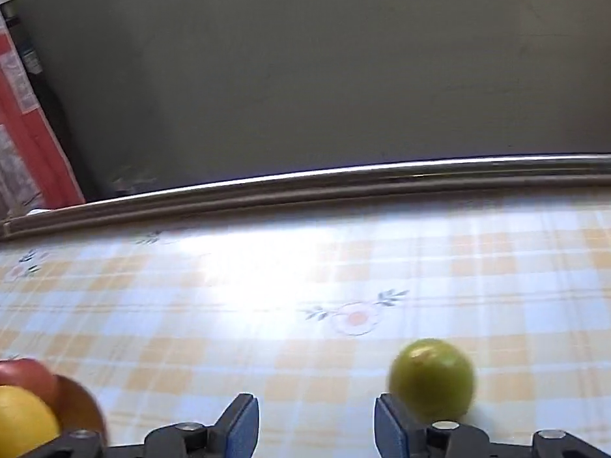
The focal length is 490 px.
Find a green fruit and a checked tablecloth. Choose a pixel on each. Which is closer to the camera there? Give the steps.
Green fruit: at (434, 381), depth ≈ 21.9 cm
Checked tablecloth: at (610, 311), depth ≈ 26.6 cm
Depths: 21.9 < 26.6
Closer: green fruit
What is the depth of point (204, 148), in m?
1.559
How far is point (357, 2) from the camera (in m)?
1.161
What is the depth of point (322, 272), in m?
0.363
